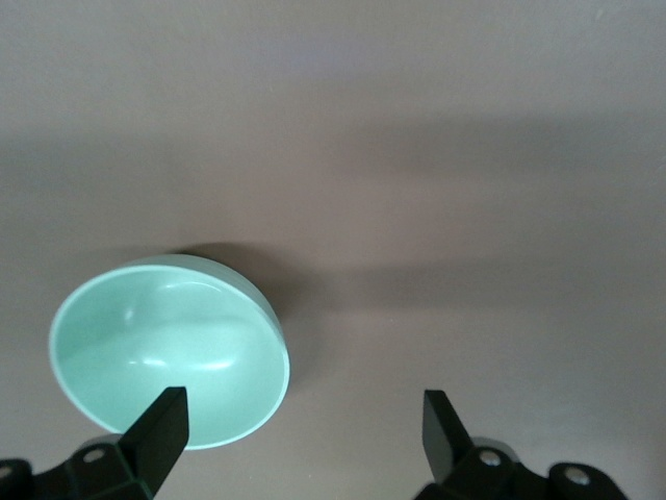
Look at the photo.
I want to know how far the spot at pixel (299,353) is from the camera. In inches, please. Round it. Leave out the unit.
12
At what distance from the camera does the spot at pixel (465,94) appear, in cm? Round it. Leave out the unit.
22
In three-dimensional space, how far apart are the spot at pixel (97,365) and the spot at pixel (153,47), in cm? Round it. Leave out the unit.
19
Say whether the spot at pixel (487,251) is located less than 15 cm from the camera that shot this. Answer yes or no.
No
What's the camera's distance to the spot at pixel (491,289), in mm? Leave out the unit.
276
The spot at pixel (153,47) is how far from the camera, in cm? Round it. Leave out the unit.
21
